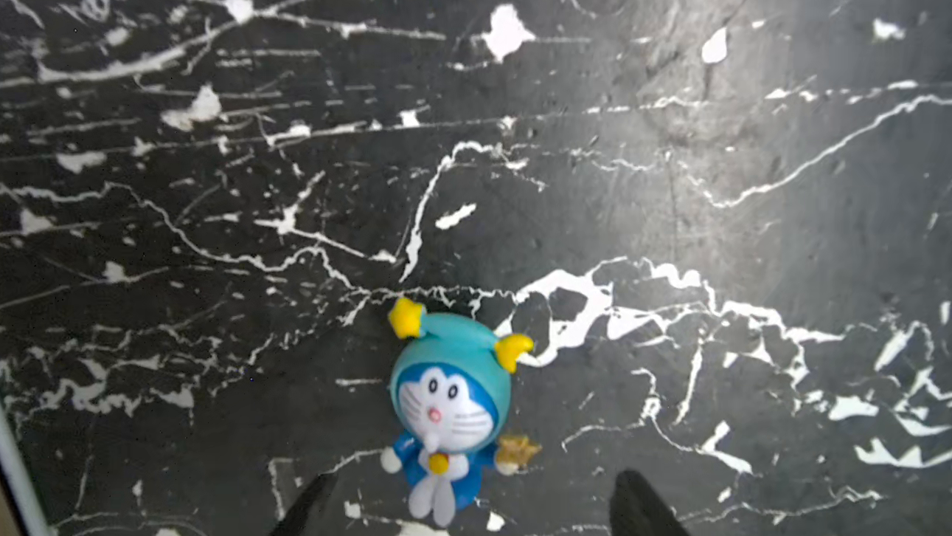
For the TCP to aim directly at the teal-hooded blue-and-white toy at pixel (450,409), the required in-plane correction is 0.008m to the left and 0.002m up.
Seen from the camera, the teal-hooded blue-and-white toy at pixel (450,409) lies at a depth of 0.111m.
